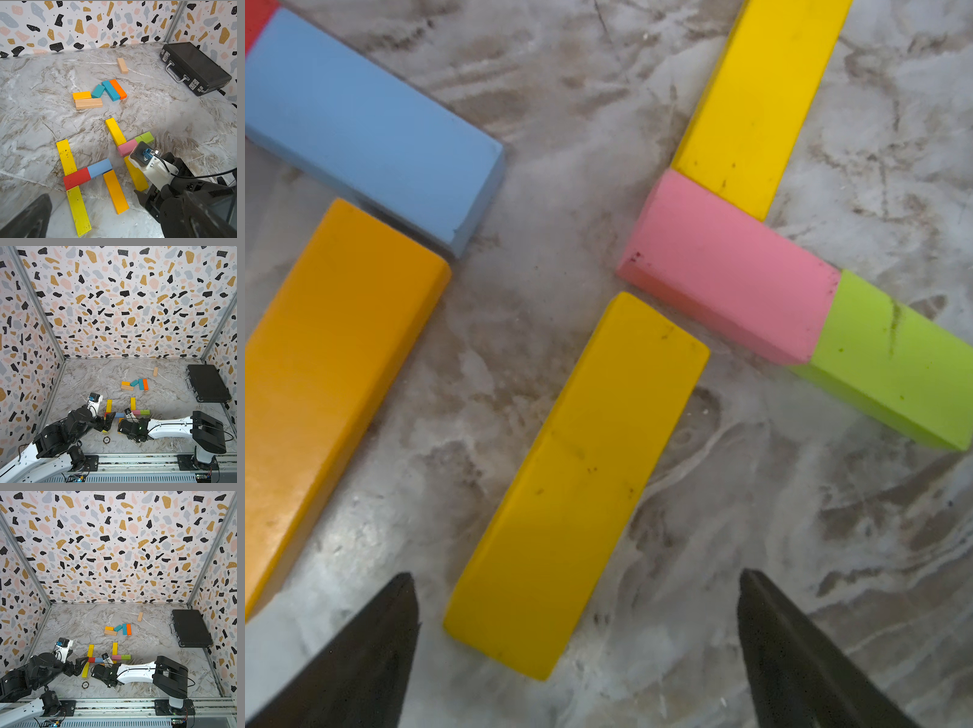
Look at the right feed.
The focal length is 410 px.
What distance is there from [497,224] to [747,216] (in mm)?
71

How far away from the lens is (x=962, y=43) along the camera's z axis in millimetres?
161

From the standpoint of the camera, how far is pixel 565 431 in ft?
0.338

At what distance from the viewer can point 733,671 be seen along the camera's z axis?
127 millimetres

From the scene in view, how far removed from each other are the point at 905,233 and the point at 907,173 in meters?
0.020

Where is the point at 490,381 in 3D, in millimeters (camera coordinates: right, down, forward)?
(-34, 4, 113)

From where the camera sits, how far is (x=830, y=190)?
14.4 cm

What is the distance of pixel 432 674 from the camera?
4.20 inches

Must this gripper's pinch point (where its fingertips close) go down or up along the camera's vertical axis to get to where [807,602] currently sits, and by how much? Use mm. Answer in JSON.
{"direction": "down", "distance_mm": 20}

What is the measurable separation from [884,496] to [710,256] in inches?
3.82

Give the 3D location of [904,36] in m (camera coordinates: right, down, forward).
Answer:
(0.106, -0.110, 0.155)

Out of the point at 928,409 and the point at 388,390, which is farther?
the point at 928,409

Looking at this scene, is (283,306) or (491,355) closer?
(283,306)

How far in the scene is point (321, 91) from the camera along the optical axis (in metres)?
0.092

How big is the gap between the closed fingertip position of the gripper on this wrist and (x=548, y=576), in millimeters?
10

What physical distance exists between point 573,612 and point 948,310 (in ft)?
0.517

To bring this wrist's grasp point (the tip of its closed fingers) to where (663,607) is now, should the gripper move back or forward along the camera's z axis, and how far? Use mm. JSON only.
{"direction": "forward", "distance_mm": 28}

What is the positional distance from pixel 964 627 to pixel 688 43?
0.204 metres

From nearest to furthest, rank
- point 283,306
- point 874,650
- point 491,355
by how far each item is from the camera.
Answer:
point 283,306
point 491,355
point 874,650

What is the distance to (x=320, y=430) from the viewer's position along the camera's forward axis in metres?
0.089

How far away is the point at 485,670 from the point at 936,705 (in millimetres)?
148

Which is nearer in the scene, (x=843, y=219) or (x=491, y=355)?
(x=491, y=355)

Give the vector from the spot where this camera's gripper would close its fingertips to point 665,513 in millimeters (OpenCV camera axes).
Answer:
(23, -8, 29)

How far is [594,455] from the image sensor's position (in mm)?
104

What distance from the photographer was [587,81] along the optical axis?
12.4 centimetres

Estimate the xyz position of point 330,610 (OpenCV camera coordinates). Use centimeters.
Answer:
(-7.2, 6.0, 10.1)

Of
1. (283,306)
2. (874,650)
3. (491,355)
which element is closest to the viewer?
(283,306)
